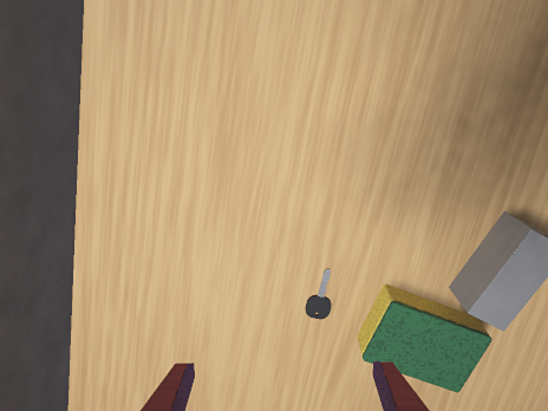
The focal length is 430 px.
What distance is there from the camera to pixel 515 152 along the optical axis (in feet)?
1.258

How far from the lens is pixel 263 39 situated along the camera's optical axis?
0.360 meters

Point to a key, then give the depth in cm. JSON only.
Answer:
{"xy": [319, 300], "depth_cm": 43.2}

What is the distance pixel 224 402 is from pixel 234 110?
0.321 m

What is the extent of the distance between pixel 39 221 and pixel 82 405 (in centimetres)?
30.2

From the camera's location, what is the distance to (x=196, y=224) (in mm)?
414

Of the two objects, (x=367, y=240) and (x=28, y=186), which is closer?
(x=367, y=240)

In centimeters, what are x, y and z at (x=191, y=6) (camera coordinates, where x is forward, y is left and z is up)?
(35.3, 6.8, 16.5)

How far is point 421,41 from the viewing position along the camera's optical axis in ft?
1.169

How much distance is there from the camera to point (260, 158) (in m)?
0.392

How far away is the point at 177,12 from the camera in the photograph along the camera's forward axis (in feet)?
1.165

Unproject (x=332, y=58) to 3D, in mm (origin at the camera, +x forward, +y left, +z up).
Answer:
(363, -50, 126)

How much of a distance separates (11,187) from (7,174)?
2.1cm

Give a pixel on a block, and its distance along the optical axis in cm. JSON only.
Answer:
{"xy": [506, 271], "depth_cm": 36.7}

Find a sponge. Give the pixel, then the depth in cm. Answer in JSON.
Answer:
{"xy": [423, 338], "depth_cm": 40.2}

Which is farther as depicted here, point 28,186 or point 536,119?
point 28,186

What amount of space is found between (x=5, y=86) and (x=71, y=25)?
181 mm

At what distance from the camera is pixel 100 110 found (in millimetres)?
382

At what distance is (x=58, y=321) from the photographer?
2.608 feet

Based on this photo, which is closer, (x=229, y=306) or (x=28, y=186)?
(x=229, y=306)
